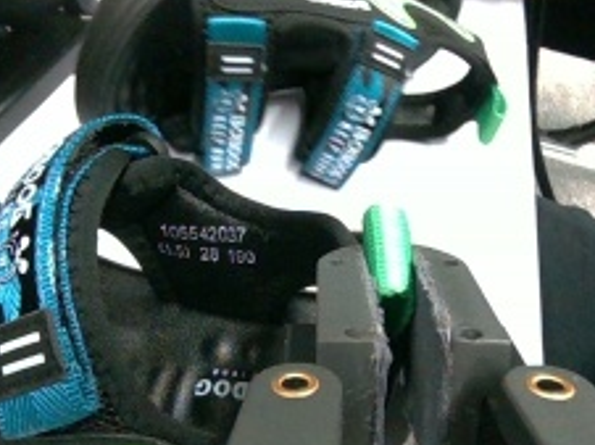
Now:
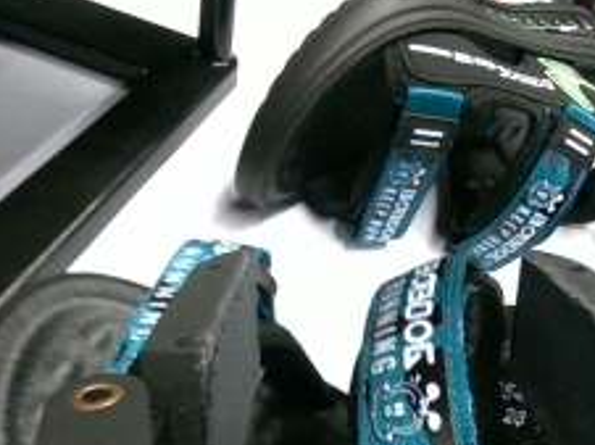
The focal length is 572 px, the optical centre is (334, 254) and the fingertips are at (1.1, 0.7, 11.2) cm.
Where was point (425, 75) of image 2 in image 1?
[230, 5]
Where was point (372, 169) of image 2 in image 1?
[199, 100]
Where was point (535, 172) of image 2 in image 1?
[350, 88]
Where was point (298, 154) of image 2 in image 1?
[135, 91]
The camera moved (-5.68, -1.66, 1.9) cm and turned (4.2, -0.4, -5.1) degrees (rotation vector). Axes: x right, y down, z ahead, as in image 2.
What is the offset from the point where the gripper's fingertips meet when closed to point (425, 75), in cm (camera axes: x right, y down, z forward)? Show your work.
In image 1: (230, 5)
Lens distortion: small
Without the rotation = (230, 5) rotated by (-4.2, 0.4, 5.1) degrees = (257, 46)
Shift in x = 257 - 425 = -168 px
Pixels from centre = 257 - 334 = -77 px
Depth = (focal length * move right - pixels from centre * move ahead) / shift = (572 * (-5.68) - (-77) * 1.9) / (-168) = (-3248.96 - (-146.3)) / (-168) = -3102.66 / (-168) = 18.5 cm
Right of the camera = (x - centre x) * depth / focal length = (425 - 334) * 18.5 / 572 = 2.9 cm
Down from the camera = (y - centre y) * depth / focal length = (75 - 254) * 18.5 / 572 = -5.8 cm
From the fingertips = (right, down, depth) - fingertips = (2.9, -5.8, 18.5) - (1.1, 0.7, 11.2) = (1.8, -6.5, 7.3) cm
Between the fingers? no
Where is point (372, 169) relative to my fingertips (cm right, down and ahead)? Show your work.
In image 1: (199, 100)
Lens distortion: small
Without the rotation = (199, 100) rotated by (-4.2, 0.4, 5.1) degrees = (218, 133)
Shift in x = 218 - 372 = -154 px
Pixels from centre = 218 - 334 = -116 px
Depth = (focal length * move right - pixels from centre * move ahead) / shift = (572 * (-5.68) - (-116) * 1.9) / (-154) = (-3248.96 - (-220.4)) / (-154) = -3028.56 / (-154) = 19.7 cm
Right of the camera = (x - centre x) * depth / focal length = (372 - 334) * 19.7 / 572 = 1.3 cm
Down from the camera = (y - centre y) * depth / focal length = (169 - 254) * 19.7 / 572 = -2.9 cm
From the fingertips = (right, down, depth) - fingertips = (1.3, -2.9, 19.7) - (1.1, 0.7, 11.2) = (0.2, -3.6, 8.5) cm
Between the fingers? no
